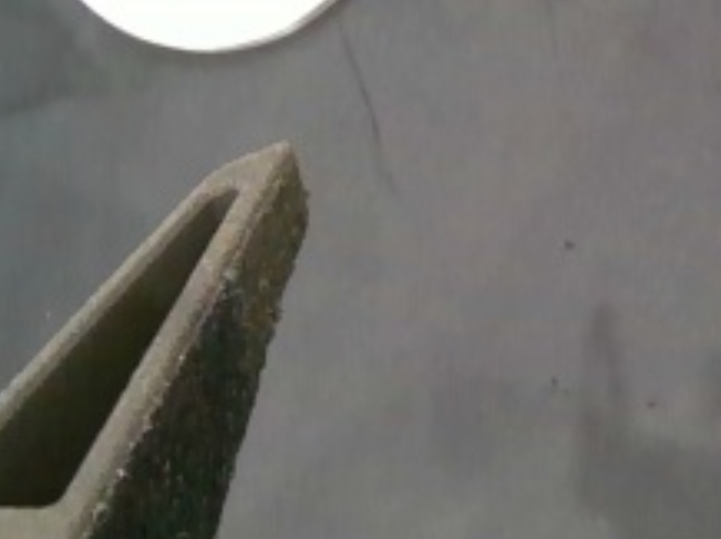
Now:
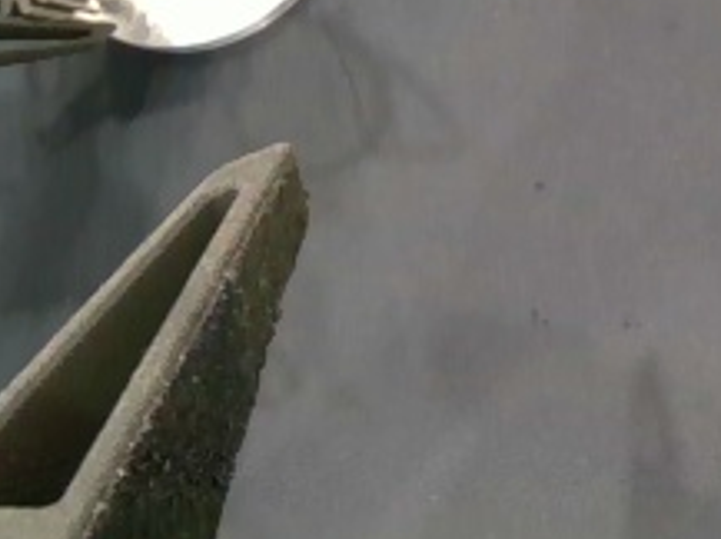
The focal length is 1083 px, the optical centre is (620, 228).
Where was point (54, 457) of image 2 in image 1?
on the gripper
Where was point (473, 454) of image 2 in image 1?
[478, 521]
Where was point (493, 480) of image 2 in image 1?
out of view
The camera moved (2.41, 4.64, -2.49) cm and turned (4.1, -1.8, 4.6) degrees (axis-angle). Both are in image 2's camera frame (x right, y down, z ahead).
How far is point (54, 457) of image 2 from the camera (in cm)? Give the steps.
Same point in image 1: it moves with the camera, so can't triangulate
Depth by eye: about 8.7 cm
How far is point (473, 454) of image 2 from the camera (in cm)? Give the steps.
Same point in image 1: (478, 521)
Lens distortion: small
Corrected for the turn = (478, 521) rotated by (-4.1, 1.8, -4.6) degrees = (537, 614)
Shift in y = 614 - 454 = 160 px
Pixels from centre = 614 - 228 = 386 px
Depth = (focal length * move down - pixels from centre * move ahead) / shift = (1083 * 4.64 - 386 * (-2.49)) / 160 = (5025.12 - (-961.14)) / 160 = 5986.26 / 160 = 37.4 cm
